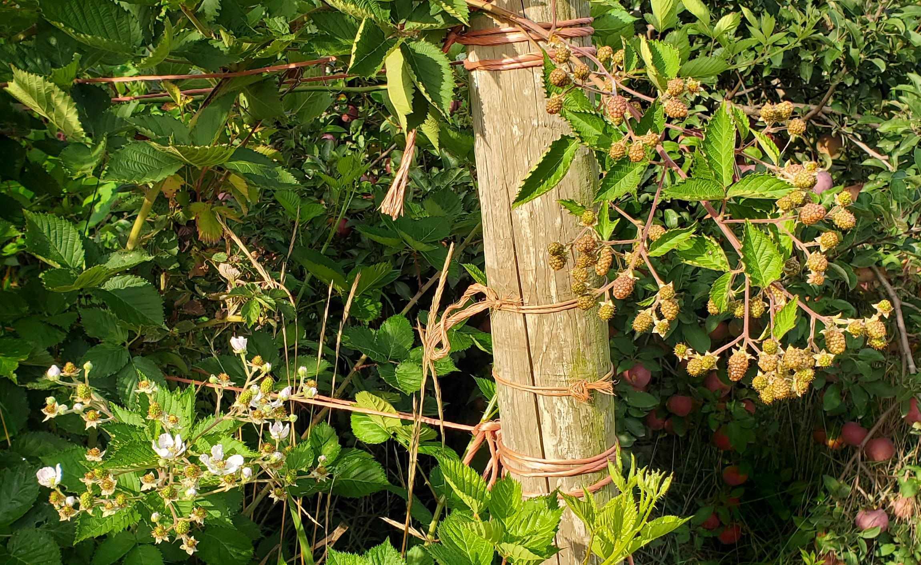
Tell me the distance from the camera to the serrated green leaf at (720, 144). No need to be exact. Tell me briefly.
Roughly 82cm.

The serrated green leaf at (720, 144) is how far from point (599, 418)? No need to be exact. Tell me briefly.
Approximately 35cm.

Along the viewing direction, how far away is point (104, 22)? No need to be exact. Tell me briefly.
The depth is 96cm.

Report the depth value at point (516, 414). No need to be exact. Tell me briefly.
It's roughly 106cm from the lens.

